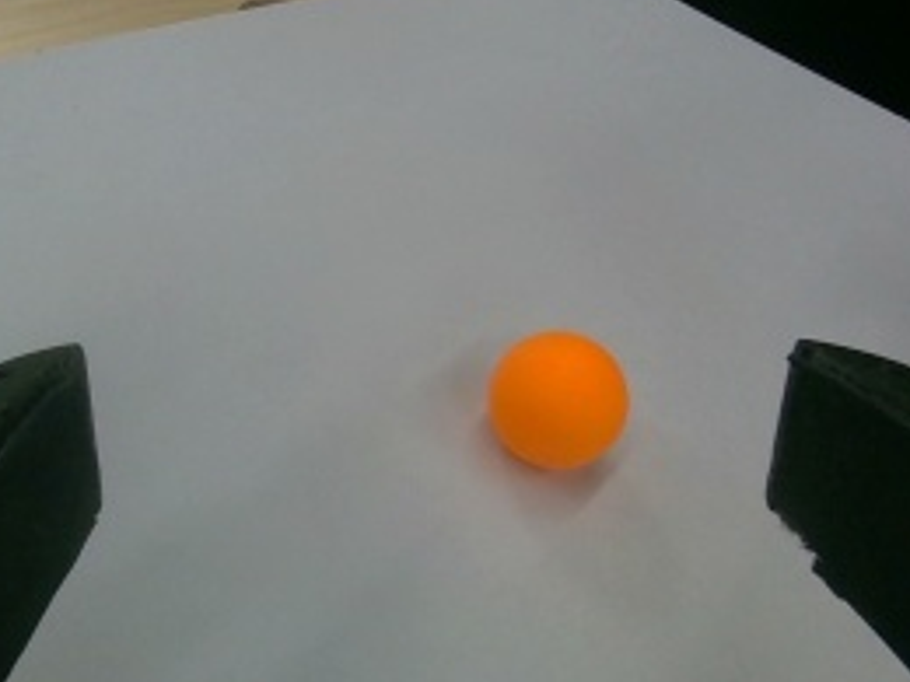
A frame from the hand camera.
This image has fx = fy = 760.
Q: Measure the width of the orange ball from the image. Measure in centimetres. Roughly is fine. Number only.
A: 4
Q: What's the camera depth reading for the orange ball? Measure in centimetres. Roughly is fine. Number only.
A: 21
